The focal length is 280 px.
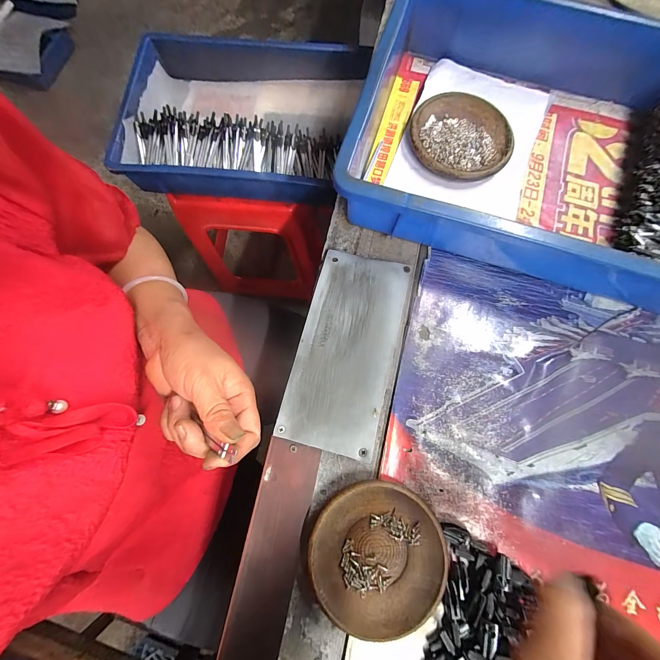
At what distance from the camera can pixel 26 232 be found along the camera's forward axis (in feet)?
0.633

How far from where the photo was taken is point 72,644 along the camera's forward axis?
41.0 centimetres

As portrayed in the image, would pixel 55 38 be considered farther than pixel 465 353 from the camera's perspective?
Yes

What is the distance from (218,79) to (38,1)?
4.214 ft

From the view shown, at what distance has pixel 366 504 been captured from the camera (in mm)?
255

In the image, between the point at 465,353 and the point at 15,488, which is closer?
the point at 15,488

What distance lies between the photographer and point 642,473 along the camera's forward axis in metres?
0.267

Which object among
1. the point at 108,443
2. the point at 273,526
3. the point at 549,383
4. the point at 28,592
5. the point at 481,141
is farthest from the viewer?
the point at 481,141

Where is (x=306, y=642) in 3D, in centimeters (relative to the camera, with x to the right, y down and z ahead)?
(-2.0, 26.3, 24.0)

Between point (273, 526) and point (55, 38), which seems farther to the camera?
point (55, 38)

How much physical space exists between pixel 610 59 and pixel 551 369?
354 millimetres

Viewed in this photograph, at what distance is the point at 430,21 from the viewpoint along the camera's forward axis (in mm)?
330

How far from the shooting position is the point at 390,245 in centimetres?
31.8

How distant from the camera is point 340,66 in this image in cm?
50.4

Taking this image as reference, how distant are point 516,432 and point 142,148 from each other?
690 mm

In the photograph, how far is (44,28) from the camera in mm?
1073

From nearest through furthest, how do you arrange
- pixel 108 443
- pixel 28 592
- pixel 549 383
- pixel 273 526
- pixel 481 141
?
pixel 28 592 → pixel 108 443 → pixel 273 526 → pixel 549 383 → pixel 481 141

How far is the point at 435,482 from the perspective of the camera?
0.870 feet

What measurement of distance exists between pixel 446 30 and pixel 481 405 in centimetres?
43.3

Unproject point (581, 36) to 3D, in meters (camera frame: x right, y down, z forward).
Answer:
(0.273, -0.318, 0.308)

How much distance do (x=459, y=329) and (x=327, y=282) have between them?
147 mm

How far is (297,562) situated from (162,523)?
185 millimetres

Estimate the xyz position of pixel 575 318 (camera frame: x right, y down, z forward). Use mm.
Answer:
(259, -12, 301)
